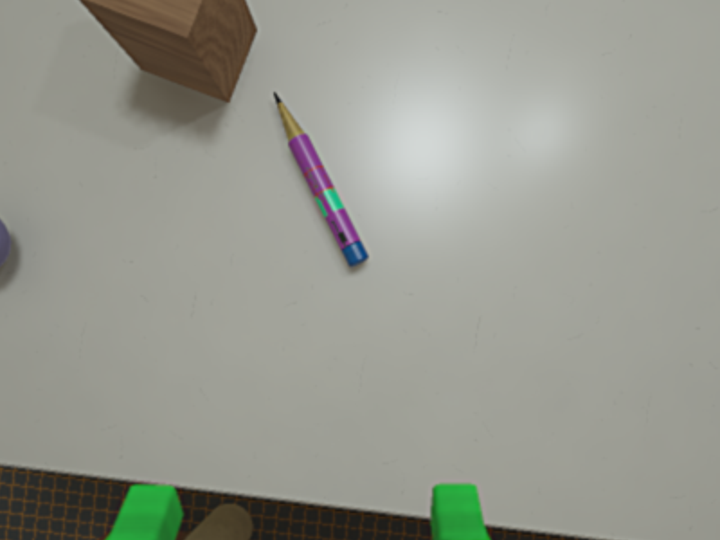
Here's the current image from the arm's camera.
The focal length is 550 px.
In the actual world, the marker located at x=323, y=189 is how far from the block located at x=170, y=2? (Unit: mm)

120 millimeters

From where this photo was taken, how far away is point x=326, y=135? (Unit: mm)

360 millimeters

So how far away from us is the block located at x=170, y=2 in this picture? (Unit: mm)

292 millimeters

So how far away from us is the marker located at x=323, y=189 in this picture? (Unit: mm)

341 millimeters

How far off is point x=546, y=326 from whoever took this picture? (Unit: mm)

339 millimeters

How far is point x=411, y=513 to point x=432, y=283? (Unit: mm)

144 millimeters

